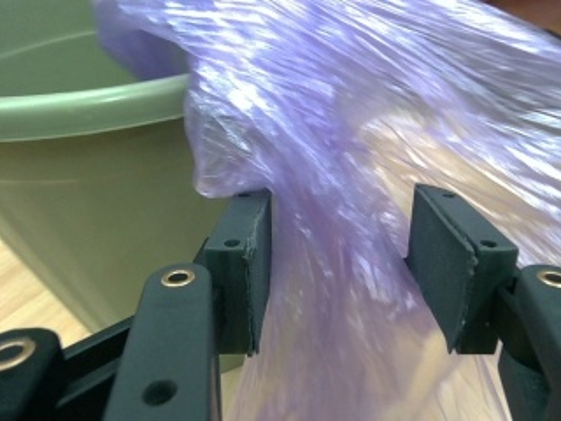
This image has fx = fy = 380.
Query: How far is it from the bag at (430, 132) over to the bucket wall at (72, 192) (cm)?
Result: 12.3
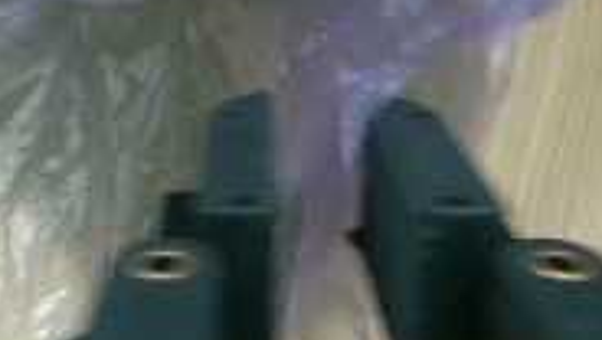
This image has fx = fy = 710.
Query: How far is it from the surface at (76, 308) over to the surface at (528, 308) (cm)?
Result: 21.8
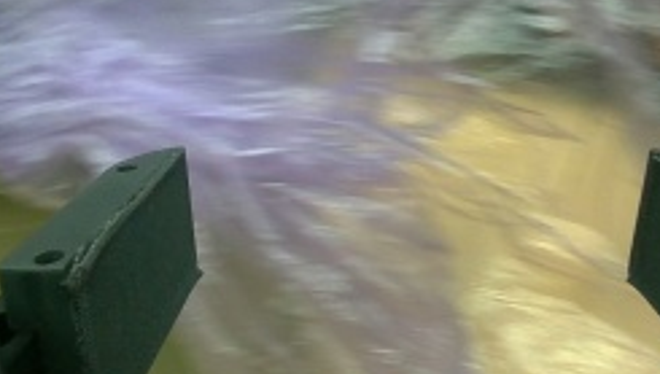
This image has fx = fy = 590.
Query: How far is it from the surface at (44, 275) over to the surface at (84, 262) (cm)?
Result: 0.4
